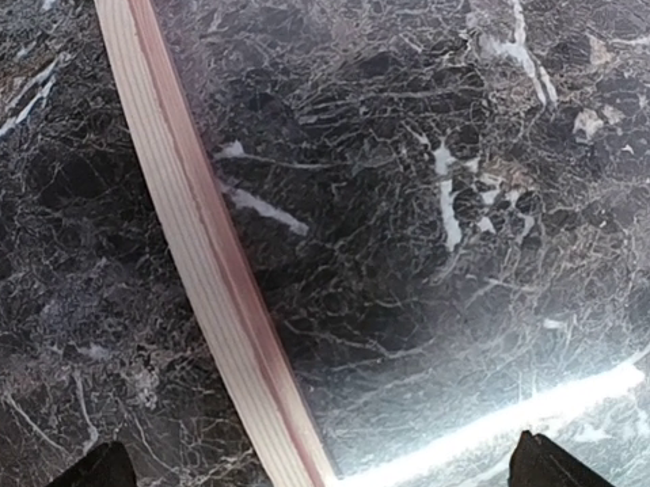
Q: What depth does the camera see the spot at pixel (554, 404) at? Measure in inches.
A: 6.6 in.
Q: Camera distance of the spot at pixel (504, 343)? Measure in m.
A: 0.168 m.
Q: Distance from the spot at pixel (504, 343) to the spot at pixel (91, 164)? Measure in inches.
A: 7.0 in.
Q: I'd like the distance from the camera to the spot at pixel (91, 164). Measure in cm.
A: 17.2 cm.
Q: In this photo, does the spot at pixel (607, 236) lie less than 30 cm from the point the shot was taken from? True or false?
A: True.
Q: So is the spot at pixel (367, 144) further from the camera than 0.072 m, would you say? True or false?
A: True.
